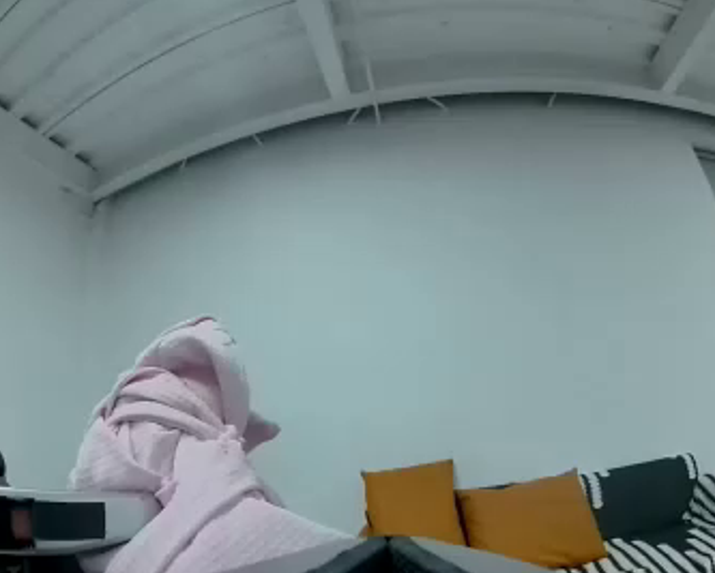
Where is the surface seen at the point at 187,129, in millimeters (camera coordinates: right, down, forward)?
(-974, -938, 1818)

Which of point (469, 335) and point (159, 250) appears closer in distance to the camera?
point (469, 335)

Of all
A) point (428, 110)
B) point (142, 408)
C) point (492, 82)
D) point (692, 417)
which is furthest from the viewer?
point (428, 110)

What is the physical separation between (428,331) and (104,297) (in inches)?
81.97

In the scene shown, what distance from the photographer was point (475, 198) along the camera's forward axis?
1.511 metres

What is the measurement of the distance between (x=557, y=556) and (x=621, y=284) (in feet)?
3.909

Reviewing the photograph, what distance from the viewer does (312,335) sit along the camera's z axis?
4.860ft

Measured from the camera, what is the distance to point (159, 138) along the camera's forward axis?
1.843 metres

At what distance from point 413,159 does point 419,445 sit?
4.516 ft

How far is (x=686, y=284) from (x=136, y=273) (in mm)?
3025

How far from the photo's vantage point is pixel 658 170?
53.06 inches

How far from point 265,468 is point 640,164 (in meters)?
2.466

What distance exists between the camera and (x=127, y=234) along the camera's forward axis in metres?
2.049

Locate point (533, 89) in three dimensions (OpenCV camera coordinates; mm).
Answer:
(869, -1089, 1529)

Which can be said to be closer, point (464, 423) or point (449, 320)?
point (464, 423)

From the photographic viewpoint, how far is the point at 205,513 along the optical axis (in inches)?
5.35

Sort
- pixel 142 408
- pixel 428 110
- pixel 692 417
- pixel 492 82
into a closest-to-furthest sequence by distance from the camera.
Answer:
pixel 142 408, pixel 692 417, pixel 492 82, pixel 428 110

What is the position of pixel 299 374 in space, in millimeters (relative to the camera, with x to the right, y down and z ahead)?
(-270, 391, 1437)

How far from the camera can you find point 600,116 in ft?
4.992

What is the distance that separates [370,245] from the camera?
155.5 centimetres

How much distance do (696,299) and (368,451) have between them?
5.707ft

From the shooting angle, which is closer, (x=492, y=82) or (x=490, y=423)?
(x=490, y=423)

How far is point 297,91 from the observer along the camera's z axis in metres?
1.695
